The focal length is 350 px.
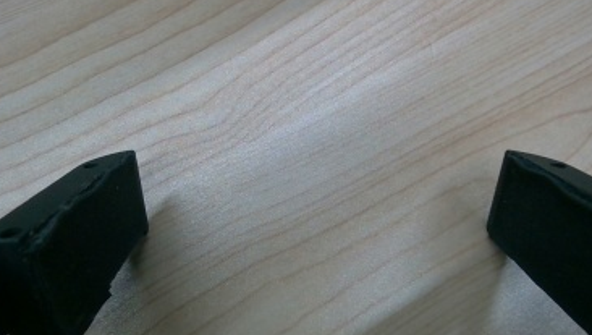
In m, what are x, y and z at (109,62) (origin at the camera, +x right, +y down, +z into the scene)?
(-0.063, -0.035, 0.117)

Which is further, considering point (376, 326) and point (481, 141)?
point (481, 141)

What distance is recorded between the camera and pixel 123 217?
7.7 cm

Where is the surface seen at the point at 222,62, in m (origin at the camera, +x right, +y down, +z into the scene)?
(-0.025, -0.035, 0.118)

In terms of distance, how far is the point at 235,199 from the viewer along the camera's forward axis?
0.10 metres

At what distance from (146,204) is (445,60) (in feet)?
0.35

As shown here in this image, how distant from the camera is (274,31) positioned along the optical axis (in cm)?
12.3

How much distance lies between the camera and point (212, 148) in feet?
0.35

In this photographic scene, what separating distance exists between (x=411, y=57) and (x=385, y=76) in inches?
0.50

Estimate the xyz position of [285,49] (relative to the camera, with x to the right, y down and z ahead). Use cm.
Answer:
(-0.4, -4.0, 12.1)

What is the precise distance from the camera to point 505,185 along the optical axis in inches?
3.20

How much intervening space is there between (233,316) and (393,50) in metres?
0.10

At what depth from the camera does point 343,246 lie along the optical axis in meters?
0.10

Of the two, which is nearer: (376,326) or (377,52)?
(376,326)

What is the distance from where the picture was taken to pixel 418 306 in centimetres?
9.1

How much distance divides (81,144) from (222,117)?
43mm

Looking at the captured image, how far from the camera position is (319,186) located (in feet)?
0.34

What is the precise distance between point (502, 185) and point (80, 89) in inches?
4.96

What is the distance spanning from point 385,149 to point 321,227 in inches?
1.24

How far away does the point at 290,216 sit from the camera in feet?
0.33
